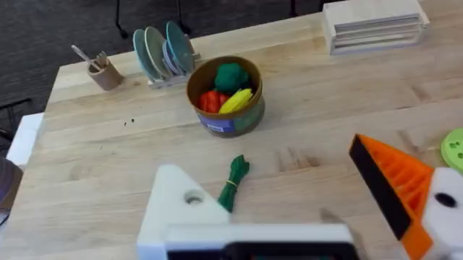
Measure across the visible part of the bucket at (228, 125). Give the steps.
Physical size ~ 15.7 cm
Edge pixels: (219, 57), (232, 137)
Apparent size = sqrt((232 - 219)**2 + (137 - 57)**2) = 81 px
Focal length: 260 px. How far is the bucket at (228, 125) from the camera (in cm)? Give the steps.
Distance = focal length * physical size / apparent size = 260 * 15.7 / 81 = 50.4 cm
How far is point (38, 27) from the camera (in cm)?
256.2
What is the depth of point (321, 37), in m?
0.621
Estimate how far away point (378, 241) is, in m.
0.395
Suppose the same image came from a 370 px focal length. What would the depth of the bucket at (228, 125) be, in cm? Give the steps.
Distance = focal length * physical size / apparent size = 370 * 15.7 / 81 = 71.7 cm
